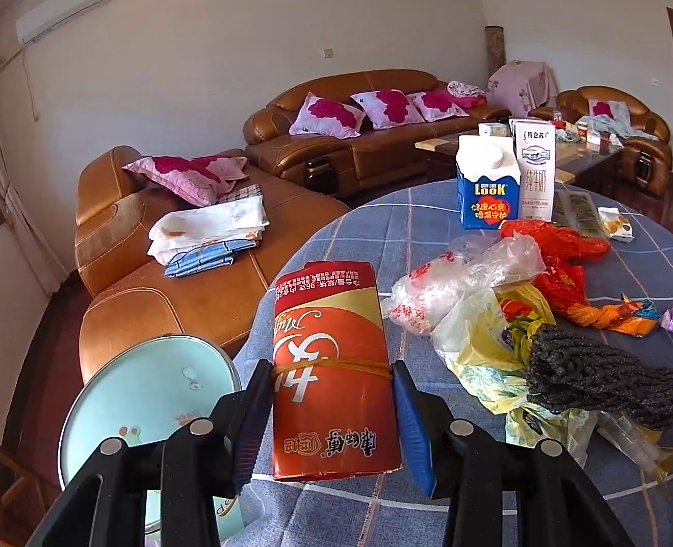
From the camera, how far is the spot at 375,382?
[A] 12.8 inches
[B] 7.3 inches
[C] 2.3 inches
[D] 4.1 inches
D
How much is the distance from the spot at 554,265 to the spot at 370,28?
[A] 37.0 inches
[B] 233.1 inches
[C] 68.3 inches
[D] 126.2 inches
D
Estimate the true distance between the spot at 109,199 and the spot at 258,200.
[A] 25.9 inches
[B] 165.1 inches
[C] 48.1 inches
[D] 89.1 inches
A
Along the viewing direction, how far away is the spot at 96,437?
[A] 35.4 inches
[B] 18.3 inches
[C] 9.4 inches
C
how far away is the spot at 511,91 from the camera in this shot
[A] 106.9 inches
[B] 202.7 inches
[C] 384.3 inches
A
